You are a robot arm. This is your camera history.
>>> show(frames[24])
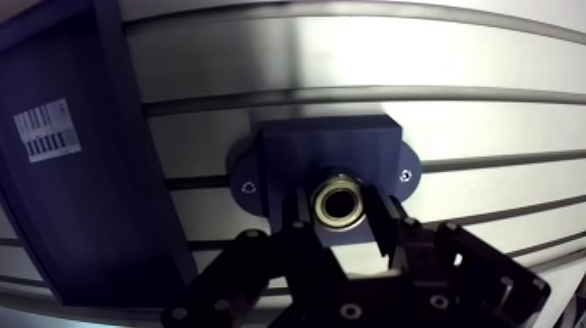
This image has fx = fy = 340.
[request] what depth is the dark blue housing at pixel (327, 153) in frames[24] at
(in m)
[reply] 0.173
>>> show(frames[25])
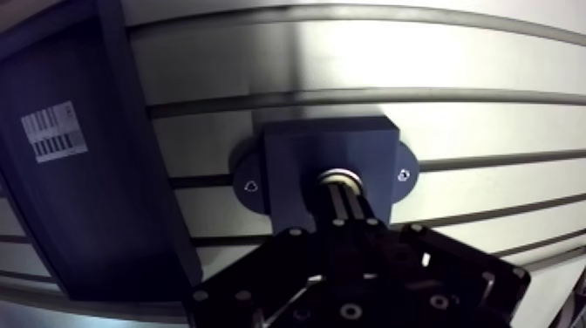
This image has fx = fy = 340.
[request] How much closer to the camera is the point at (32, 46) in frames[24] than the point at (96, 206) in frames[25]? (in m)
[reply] 0.059
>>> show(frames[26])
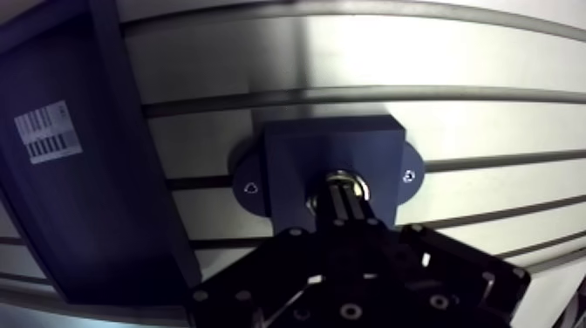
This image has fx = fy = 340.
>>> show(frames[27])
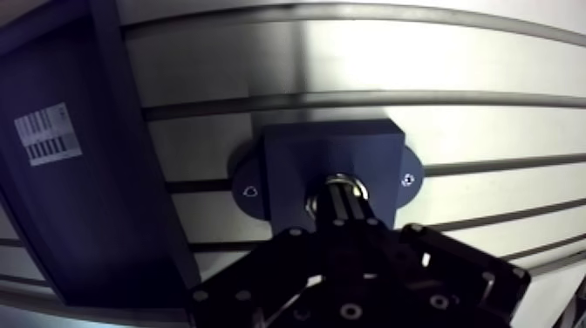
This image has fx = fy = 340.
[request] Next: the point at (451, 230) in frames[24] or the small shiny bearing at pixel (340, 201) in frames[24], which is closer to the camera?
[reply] point at (451, 230) in frames[24]
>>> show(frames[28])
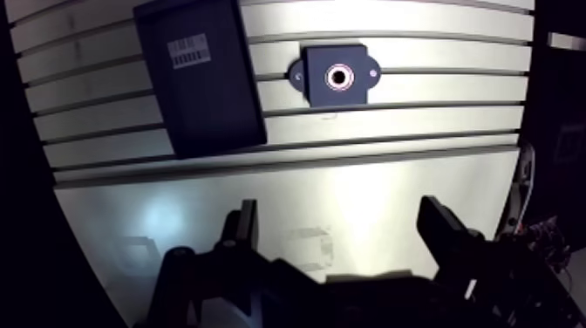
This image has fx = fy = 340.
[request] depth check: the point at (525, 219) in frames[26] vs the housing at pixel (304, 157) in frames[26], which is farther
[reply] point at (525, 219) in frames[26]
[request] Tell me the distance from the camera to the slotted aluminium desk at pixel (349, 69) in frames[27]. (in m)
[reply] 0.176
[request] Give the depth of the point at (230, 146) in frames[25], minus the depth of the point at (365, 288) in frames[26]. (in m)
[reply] 0.110
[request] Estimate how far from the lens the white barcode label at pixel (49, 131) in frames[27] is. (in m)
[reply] 0.178
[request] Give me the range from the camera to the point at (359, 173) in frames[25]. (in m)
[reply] 0.186
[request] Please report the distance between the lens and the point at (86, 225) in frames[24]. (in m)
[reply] 0.211
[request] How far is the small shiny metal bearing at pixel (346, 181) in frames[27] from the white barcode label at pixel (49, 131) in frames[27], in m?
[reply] 0.186
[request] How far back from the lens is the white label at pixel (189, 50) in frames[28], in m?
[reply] 0.389
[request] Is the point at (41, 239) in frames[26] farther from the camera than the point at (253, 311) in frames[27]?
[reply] yep
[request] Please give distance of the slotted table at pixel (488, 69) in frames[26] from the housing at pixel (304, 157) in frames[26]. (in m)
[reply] 0.130
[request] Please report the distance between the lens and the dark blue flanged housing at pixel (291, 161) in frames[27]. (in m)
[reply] 0.175
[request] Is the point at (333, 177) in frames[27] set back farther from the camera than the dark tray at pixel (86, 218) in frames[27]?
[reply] nope
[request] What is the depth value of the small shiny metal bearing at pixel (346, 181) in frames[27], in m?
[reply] 0.175
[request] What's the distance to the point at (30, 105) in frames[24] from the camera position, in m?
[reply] 0.171
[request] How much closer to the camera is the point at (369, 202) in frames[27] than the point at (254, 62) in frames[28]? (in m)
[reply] 0.223
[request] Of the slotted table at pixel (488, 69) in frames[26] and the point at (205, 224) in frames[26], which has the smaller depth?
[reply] slotted table at pixel (488, 69) in frames[26]
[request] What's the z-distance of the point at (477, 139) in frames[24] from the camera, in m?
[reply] 0.200
